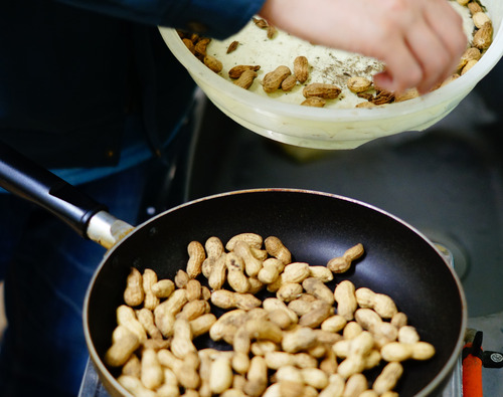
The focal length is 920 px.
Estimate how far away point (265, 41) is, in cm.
90.6
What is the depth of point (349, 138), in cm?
80.0
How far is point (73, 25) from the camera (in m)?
0.904
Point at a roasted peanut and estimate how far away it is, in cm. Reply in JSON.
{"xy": [121, 347], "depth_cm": 73.5}
